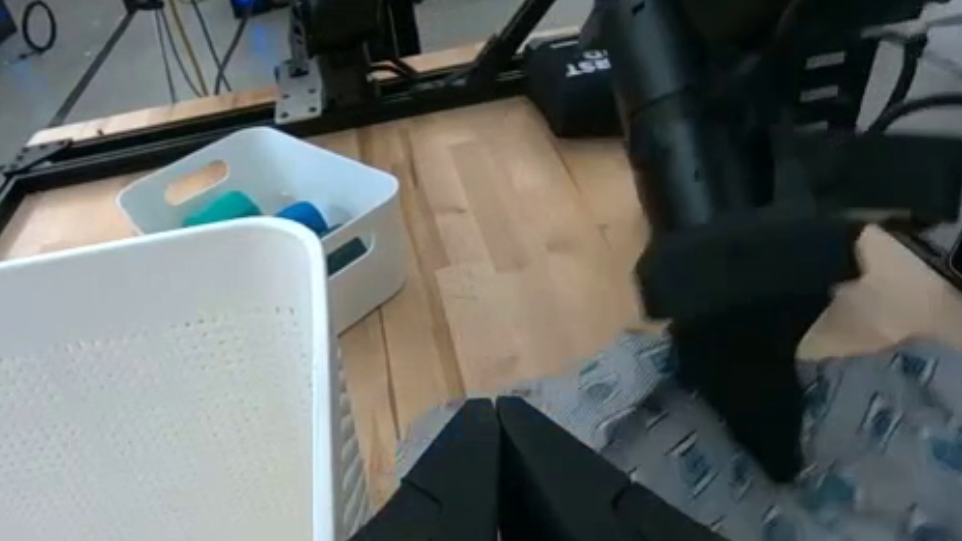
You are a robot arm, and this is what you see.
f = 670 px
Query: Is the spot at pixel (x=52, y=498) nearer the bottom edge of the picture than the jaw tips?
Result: Yes.
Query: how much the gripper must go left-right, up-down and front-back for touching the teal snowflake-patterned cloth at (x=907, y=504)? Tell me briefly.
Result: 15.4cm right, 8.9cm down and 9.7cm forward in the hand's frame.
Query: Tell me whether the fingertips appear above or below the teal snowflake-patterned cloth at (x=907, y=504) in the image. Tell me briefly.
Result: The fingertips appear above the teal snowflake-patterned cloth at (x=907, y=504) in the image.
